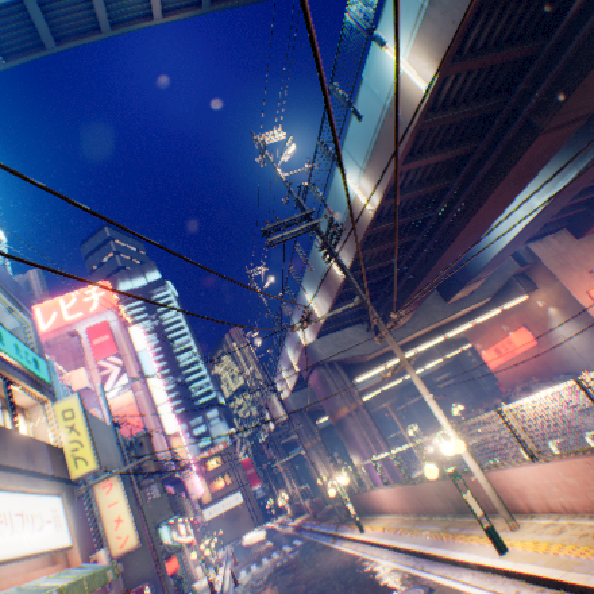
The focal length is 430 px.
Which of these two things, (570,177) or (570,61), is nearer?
(570,61)

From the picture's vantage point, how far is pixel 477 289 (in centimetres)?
3014

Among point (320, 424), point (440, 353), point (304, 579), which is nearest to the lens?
point (304, 579)

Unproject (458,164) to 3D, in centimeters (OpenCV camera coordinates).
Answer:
(569, -484, 1607)

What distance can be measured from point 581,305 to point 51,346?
4926cm

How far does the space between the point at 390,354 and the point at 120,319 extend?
34.2 m

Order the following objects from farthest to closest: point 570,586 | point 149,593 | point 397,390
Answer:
point 397,390 > point 149,593 > point 570,586

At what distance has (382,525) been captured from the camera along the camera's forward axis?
59.1ft

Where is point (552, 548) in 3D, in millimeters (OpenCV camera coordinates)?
(4407, 4377, 8437)

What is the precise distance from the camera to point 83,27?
1920cm

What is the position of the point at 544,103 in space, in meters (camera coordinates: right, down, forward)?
(6.75, -5.41, 12.56)

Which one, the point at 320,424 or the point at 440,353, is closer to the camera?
the point at 440,353

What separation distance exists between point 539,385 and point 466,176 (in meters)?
22.5

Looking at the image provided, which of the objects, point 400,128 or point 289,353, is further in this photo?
point 289,353

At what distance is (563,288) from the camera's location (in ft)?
101

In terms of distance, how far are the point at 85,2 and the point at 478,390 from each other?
66.5 metres

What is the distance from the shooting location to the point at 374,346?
2737cm

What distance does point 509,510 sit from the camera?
11.5m

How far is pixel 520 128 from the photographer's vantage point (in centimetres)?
1350

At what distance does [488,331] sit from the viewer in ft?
128

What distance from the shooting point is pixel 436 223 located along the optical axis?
1844cm

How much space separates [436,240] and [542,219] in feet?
22.7

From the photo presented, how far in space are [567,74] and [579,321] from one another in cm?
2333
